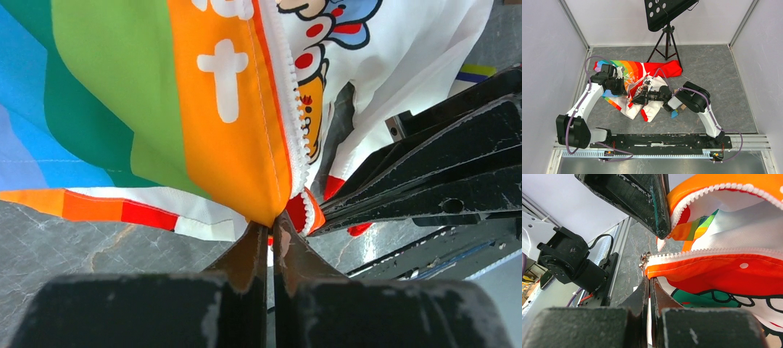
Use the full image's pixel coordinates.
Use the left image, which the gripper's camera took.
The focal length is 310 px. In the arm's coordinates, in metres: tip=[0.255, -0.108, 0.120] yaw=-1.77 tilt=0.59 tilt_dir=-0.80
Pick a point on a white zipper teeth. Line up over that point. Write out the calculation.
White zipper teeth: at (287, 101)
Where the gripper would land: (221, 146)
Gap right in the image ≈ 0.002 m
Gap up in the image ≈ 0.056 m
Image right, in the arm's axes = (cos(yaw), sin(yaw)) = (cos(-1.77), sin(-1.77)) = (-0.198, -0.980)
Image up, in the arm's axes = (-sin(yaw), cos(yaw)) = (0.980, -0.198)
Move = gap right × image right + gap up × image up = 0.002 × (-0.198, -0.980) + 0.056 × (0.980, -0.198) = (0.054, -0.013) m
Goal = tip + move = (0.255, -0.108) + (0.054, -0.013) = (0.309, -0.121) m
Distance to move = √(0.054² + (-0.013)²) = 0.056 m
Already lined up (within 0.02 m)? 0.056 ≥ 0.02, so no
